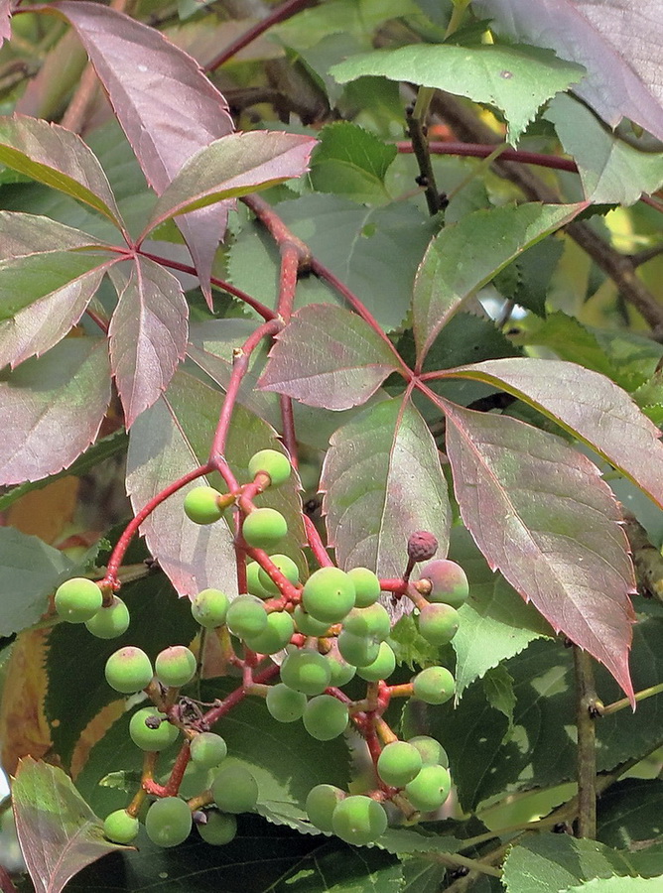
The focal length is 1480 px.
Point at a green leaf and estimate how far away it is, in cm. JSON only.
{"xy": [474, 75], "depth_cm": 25.7}
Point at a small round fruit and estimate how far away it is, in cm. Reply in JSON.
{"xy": [358, 820], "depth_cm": 20.4}
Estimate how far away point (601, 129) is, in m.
0.275
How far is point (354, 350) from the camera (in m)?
0.238
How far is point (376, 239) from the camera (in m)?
0.291
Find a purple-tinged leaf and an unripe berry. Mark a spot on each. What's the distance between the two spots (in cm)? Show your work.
Purple-tinged leaf: pixel (547, 528), depth ≈ 22.7 cm
Unripe berry: pixel (329, 594), depth ≈ 19.2 cm
Gap across the image ≈ 3.4 cm
Depth gap = 22.7 - 19.2 = 3.5 cm
Distance = sqrt(gap across the image^2 + depth gap^2) = sqrt(3.4^2 + 3.5^2) = 4.9 cm
